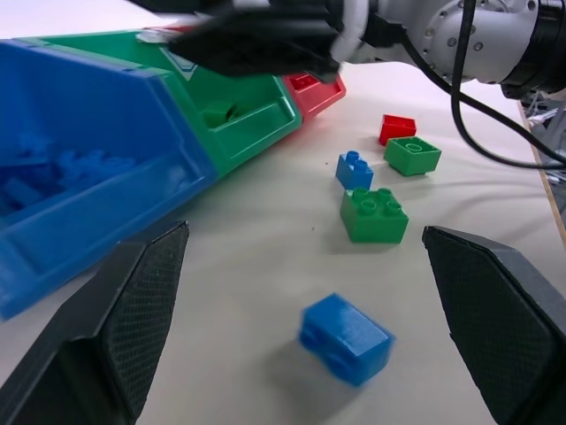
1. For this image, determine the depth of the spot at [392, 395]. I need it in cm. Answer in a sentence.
In this image, the depth of the spot at [392, 395] is roughly 13.5 cm.
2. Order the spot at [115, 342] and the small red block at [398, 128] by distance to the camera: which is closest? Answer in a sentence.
Of the spot at [115, 342] and the small red block at [398, 128], the shallower in depth is the spot at [115, 342].
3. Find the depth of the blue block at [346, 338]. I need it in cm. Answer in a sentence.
In this image, the depth of the blue block at [346, 338] is roughly 13.7 cm.
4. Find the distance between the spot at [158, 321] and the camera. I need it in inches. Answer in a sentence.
Looking through the camera, the spot at [158, 321] is about 3.1 in away.
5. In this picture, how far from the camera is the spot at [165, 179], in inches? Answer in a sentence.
Measured from the camera, the spot at [165, 179] is 7.1 in away.
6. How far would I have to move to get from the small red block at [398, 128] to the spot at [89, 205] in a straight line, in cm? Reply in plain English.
Straight-line distance, the small red block at [398, 128] to the spot at [89, 205]: 28.0 cm.
